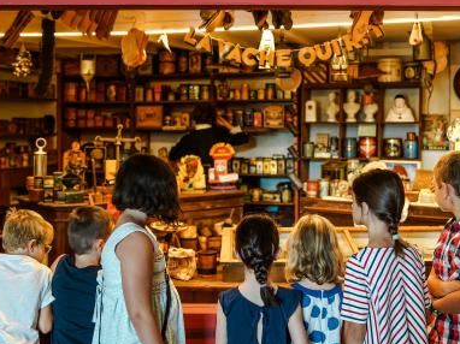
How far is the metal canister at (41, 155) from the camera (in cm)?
765.6
